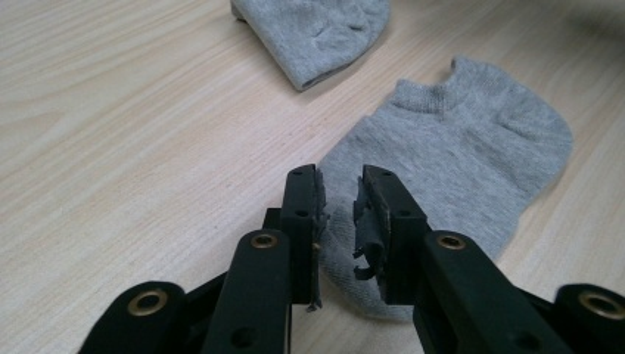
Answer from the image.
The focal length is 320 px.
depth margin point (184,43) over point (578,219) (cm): 4
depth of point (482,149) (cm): 16
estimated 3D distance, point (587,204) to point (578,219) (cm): 1
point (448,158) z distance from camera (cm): 15
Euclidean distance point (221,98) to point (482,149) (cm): 13
